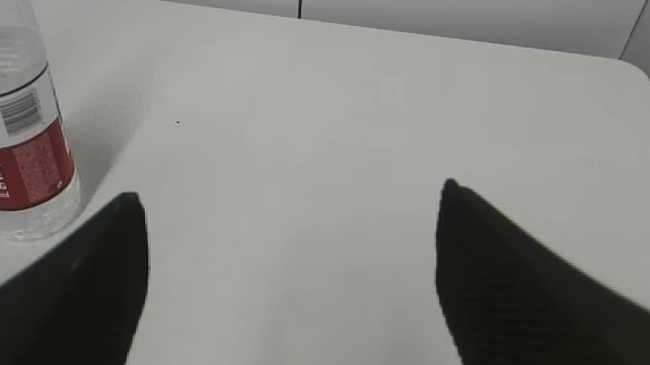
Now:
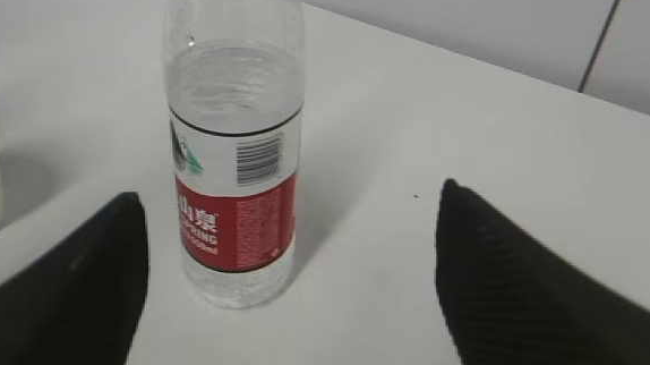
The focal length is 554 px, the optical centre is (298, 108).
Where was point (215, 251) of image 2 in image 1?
[7, 194]
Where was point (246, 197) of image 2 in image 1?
[19, 144]
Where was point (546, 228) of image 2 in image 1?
[273, 121]
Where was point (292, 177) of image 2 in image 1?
[56, 121]
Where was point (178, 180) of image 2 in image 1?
out of view
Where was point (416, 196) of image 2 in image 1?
[178, 122]
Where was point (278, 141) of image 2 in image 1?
[33, 95]
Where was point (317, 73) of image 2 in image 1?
[80, 42]
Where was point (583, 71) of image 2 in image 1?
[298, 3]
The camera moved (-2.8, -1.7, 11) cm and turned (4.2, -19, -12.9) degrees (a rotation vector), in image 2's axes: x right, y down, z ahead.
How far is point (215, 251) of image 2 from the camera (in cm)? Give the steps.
Match in image 1: (7, 194)
Lens distortion: small
Corrected for the turn = (7, 194) rotated by (-4.2, 19, 12.9) degrees = (196, 183)
Shift in y = 183 − 251 = -68 px
Pixels from centre = 183 − 108 = 75 px
Depth = (focal length × move down − pixels from centre × move ahead) ÷ shift = (554 × (-1.7) − 75 × 11) ÷ (-68) = (-941.8 − 825) ÷ (-68) = -1766.8 ÷ (-68) = 26.0 cm
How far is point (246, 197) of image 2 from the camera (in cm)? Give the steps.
Match in image 1: (19, 144)
Lens distortion: small
Corrected for the turn = (19, 144) rotated by (-4.2, 19, 12.9) degrees = (216, 142)
Shift in y = 142 − 197 = -55 px
Pixels from centre = 142 − 108 = 34 px
Depth = (focal length × move down − pixels from centre × move ahead) ÷ shift = (554 × (-1.7) − 34 × 11) ÷ (-55) = (-941.8 − 374) ÷ (-55) = -1315.8 ÷ (-55) = 23.9 cm
